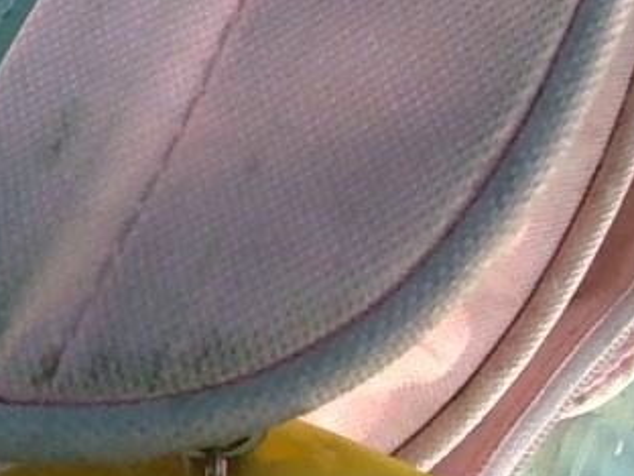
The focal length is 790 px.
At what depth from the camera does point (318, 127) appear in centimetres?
8.8

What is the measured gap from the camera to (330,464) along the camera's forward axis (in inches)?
3.04

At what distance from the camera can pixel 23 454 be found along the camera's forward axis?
0.071 meters

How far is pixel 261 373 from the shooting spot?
0.078m

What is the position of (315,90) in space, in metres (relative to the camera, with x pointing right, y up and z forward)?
(0.000, 0.017, 0.089)

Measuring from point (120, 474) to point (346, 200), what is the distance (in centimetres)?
3.5

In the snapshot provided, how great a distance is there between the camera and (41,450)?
0.233 ft

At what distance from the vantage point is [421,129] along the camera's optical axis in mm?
86

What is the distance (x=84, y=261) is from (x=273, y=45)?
0.033 metres

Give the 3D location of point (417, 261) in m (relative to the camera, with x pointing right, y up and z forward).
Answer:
(0.009, -0.002, 0.080)

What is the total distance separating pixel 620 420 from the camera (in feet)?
0.884

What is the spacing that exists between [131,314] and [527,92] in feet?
0.154

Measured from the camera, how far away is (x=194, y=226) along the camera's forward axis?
0.276ft

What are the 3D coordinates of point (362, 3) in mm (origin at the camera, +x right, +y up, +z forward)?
(5, 28, 92)

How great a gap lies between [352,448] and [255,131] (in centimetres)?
3.5

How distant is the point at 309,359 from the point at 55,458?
25mm

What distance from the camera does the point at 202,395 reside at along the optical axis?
0.076 metres
